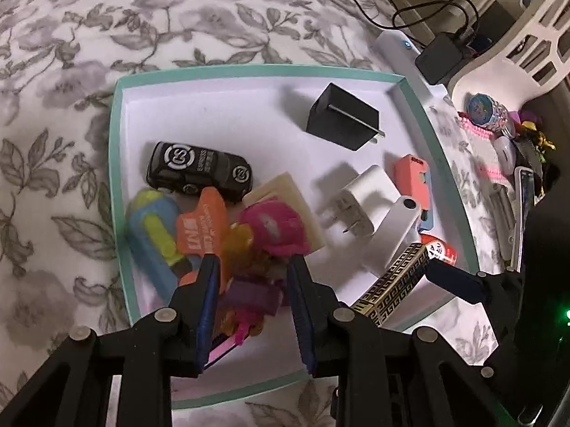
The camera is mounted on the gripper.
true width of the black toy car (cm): 3.1
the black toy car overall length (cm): 6.9
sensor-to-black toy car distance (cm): 16.8
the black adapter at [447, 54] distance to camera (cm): 23.2
